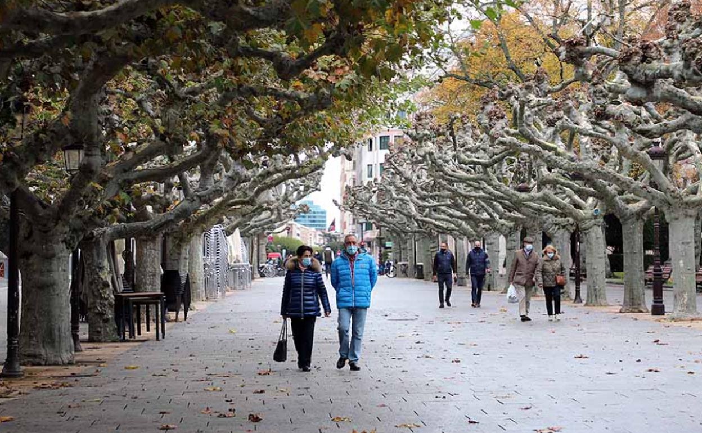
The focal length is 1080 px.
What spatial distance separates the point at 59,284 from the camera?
1505 cm

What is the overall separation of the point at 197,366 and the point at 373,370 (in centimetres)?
249

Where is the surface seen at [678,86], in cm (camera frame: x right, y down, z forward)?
(405, -161, 1345)

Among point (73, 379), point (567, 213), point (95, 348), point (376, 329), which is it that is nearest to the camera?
point (73, 379)

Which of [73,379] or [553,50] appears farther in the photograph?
[553,50]

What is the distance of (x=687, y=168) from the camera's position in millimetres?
52375

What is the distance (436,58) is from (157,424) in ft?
18.3

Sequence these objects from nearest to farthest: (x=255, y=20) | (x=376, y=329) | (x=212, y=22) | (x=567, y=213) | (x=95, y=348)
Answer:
(x=255, y=20)
(x=212, y=22)
(x=95, y=348)
(x=376, y=329)
(x=567, y=213)

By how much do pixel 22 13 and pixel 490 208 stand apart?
3084 centimetres

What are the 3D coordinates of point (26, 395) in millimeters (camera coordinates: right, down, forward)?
(-3445, 1898, 11523)

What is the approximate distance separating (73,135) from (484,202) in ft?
88.8

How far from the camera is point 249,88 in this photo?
43.4 ft

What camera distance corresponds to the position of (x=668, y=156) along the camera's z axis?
75.4 ft

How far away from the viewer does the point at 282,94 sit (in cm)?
1441

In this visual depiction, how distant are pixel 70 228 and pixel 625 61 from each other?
7807mm

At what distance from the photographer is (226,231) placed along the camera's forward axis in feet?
148

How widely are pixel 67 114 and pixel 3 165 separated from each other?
0.97 m

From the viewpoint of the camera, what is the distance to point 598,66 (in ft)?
61.5

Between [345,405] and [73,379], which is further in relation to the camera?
[73,379]

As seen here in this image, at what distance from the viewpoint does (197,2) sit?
736 centimetres

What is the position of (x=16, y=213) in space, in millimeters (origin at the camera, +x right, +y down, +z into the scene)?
(-4179, -32, 13531)

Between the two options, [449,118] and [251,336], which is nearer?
[251,336]

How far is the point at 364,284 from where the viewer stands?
13.7 metres
